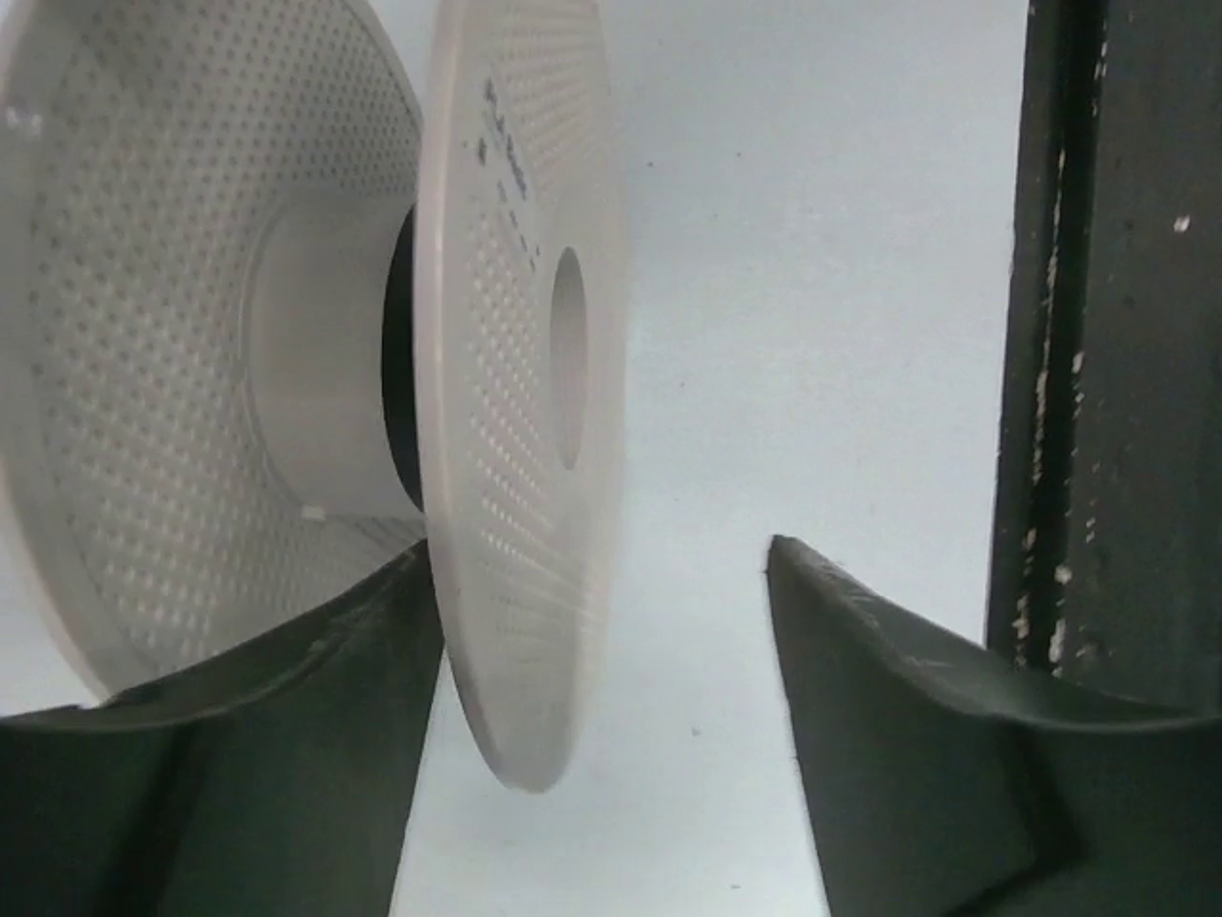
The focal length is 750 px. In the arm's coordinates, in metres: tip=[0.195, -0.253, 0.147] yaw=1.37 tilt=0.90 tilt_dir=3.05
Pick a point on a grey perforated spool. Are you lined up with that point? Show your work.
Grey perforated spool: at (167, 123)
Going straight down, the gripper lands at: (662, 512)
Offset right in the picture ≈ -0.075 m
Offset up in the picture ≈ 0.079 m
Picture right, in the arm's axes = (cos(yaw), sin(yaw)) = (cos(1.37), sin(1.37)) = (0.199, 0.980)
Picture up, in the arm's axes = (-sin(yaw), cos(yaw)) = (-0.980, 0.199)
Move = offset right · picture right + offset up · picture up = -0.075 · (0.199, 0.980) + 0.079 · (-0.980, 0.199) = (-0.092, -0.058) m
Goal = tip + move = (0.195, -0.253) + (-0.092, -0.058) = (0.103, -0.311) m
Length of the move = √((-0.092)² + (-0.058)²) = 0.109 m
Lined up (within 0.02 m)? 0.109 ≥ 0.02, so no
